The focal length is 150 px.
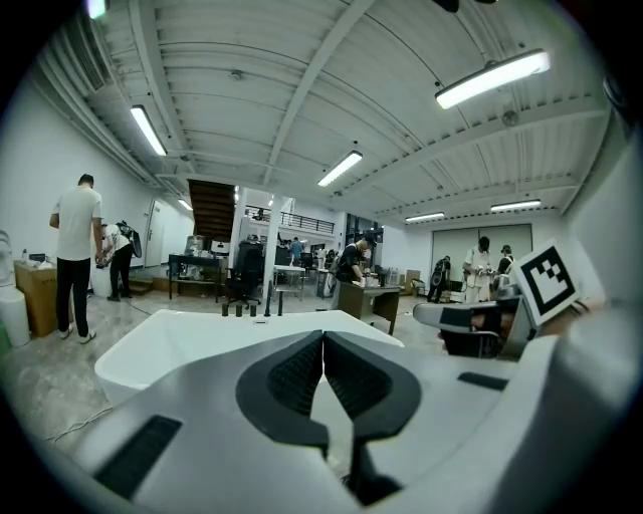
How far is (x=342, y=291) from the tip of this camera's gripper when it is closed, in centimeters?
204.6

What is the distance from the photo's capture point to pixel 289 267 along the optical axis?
3665 millimetres

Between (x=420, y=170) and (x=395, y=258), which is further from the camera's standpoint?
(x=395, y=258)

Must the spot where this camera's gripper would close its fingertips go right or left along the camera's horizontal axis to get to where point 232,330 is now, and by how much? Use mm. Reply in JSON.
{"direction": "left", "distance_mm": 569}

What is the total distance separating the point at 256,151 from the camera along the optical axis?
237.9 centimetres

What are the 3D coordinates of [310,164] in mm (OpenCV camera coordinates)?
(-194, -1868, 2773)

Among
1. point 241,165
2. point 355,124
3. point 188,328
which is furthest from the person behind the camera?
point 241,165

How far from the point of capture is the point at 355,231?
19.125ft

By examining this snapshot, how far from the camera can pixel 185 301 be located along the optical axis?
7.576 feet

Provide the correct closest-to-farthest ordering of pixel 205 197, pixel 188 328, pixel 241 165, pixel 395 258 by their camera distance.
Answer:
1. pixel 188 328
2. pixel 241 165
3. pixel 205 197
4. pixel 395 258

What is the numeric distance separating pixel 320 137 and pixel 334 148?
12.77 inches

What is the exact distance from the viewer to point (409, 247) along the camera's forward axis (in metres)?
5.705

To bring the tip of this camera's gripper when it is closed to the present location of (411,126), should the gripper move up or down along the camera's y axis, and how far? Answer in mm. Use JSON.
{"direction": "up", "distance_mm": 1803}

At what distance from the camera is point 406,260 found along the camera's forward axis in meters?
5.750

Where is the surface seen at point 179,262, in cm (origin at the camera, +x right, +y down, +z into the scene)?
(-273.1, 11.4, 230.7)

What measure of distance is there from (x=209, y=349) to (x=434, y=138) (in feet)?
10.662

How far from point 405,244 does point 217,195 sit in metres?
6.915

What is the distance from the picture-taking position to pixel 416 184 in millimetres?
2901

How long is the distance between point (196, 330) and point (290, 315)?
68.9cm

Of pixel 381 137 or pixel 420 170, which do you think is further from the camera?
pixel 420 170

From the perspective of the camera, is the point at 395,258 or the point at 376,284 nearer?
the point at 376,284

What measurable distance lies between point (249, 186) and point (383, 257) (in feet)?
18.569

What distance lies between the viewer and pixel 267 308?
108.7 cm

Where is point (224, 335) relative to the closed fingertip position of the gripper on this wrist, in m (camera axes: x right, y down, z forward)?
(-0.584, 0.423, 0.651)

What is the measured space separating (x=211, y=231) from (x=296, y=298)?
3.638 m

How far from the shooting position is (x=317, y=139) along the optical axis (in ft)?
6.716

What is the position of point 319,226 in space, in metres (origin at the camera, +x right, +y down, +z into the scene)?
(-0.026, -1.235, 6.085)
